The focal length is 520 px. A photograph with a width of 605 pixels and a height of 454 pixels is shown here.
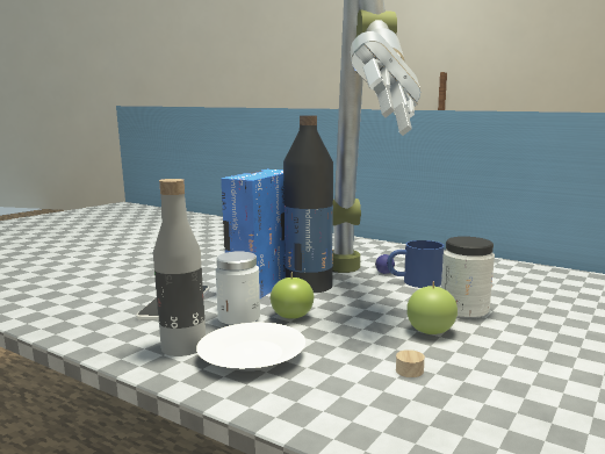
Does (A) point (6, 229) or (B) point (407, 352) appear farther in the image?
(A) point (6, 229)

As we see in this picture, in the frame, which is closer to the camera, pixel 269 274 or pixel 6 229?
pixel 269 274

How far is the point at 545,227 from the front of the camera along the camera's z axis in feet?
3.621

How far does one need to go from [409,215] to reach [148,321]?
70.6 centimetres

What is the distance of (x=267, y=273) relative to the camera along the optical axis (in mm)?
936

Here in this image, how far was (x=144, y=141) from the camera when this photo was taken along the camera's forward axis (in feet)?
5.959

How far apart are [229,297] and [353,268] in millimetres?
349

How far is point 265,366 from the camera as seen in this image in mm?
634

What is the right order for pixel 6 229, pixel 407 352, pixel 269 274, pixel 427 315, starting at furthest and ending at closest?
pixel 6 229
pixel 269 274
pixel 427 315
pixel 407 352

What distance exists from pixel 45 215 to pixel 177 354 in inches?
45.63

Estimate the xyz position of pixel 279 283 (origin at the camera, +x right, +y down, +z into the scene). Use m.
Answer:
(-0.036, 0.089, 0.818)

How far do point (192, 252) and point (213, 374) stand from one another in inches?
6.20

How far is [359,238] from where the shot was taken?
1355mm

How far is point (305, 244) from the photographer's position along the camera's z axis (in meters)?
0.924

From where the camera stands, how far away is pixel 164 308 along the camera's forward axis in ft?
2.291

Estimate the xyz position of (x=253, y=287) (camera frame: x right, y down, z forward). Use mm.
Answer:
(-73, 92, 796)

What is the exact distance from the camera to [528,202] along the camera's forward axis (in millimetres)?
1116
